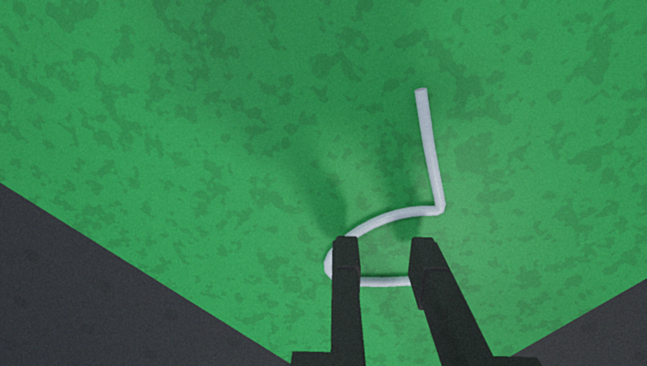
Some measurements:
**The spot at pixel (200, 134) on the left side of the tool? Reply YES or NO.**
YES

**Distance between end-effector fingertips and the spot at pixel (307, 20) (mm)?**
Close to 106mm.

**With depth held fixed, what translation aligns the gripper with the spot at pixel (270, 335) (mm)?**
Translate 60mm to the left and 73mm down.

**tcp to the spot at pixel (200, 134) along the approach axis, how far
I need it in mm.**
15mm or so.

